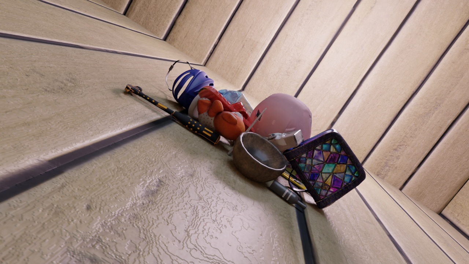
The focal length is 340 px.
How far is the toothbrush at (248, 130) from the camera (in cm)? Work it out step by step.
Opposite edges: (265, 108), (228, 155)
Physical span across the view ≈ 17.7 cm
Apparent span = √((265 − 228)² + (155 − 108)²) = 60 px
Distance = focal length × physical span ÷ apparent span = 340 × 17.7 ÷ 60 = 100.3 cm
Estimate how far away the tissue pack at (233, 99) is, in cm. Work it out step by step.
Opposite edges: (220, 89), (252, 110)
Physical span across the view ≈ 15.7 cm
Apparent span = √((252 − 220)² + (110 − 89)²) = 38 px
Distance = focal length × physical span ÷ apparent span = 340 × 15.7 ÷ 38 = 140.5 cm
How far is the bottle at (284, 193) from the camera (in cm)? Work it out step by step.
Opposite edges: (268, 182), (306, 206)
Physical span across the view ≈ 12.5 cm
Apparent span = √((306 − 268)² + (206 − 182)²) = 45 px
Distance = focal length × physical span ÷ apparent span = 340 × 12.5 ÷ 45 = 94.4 cm
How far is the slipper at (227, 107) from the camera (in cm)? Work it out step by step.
Opposite edges: (203, 87), (252, 122)
Physical span across the view ≈ 19.9 cm
Apparent span = √((252 − 203)² + (122 − 87)²) = 60 px
Distance = focal length × physical span ÷ apparent span = 340 × 19.9 ÷ 60 = 112.8 cm
